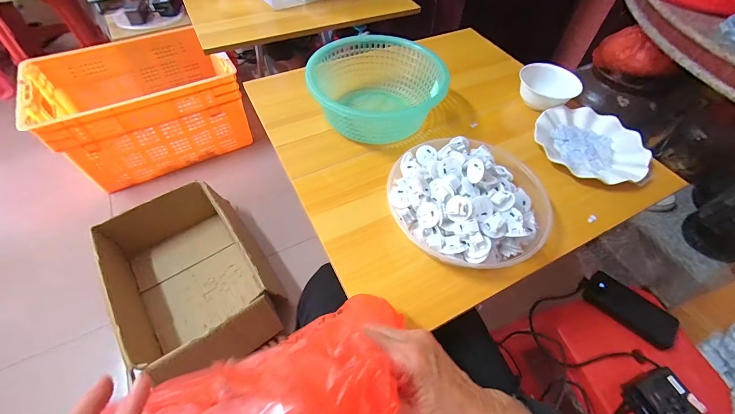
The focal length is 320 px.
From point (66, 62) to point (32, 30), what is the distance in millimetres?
704

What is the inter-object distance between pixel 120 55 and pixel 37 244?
89.5cm

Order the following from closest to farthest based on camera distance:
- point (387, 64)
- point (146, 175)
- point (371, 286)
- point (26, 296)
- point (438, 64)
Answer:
point (371, 286)
point (438, 64)
point (387, 64)
point (146, 175)
point (26, 296)

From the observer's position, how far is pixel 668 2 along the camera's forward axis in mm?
758

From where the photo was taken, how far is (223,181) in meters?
1.187

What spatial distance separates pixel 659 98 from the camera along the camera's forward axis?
100.4 centimetres

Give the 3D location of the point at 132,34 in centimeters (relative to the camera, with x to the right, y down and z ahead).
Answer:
(-85.7, -63.1, 118.2)

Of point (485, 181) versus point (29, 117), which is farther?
point (29, 117)

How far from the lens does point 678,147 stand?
1090 millimetres

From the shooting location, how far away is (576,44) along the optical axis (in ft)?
3.799

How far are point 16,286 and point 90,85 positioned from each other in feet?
2.784

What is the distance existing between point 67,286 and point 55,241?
203 mm

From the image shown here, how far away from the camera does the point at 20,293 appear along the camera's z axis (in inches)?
50.33

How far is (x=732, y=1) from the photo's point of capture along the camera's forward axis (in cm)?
72.6

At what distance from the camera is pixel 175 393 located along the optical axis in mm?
273

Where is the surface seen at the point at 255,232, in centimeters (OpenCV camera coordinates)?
(-35.6, 8.2, 102.8)

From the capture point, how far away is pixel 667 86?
954 millimetres

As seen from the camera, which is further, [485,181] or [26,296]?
[26,296]

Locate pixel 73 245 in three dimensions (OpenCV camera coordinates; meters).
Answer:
(-1.336, 0.176, 1.470)

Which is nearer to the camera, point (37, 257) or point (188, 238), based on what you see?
point (188, 238)

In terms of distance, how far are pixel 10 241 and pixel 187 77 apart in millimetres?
967

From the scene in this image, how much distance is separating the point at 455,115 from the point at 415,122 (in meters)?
0.138

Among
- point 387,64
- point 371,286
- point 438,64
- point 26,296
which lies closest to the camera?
point 371,286
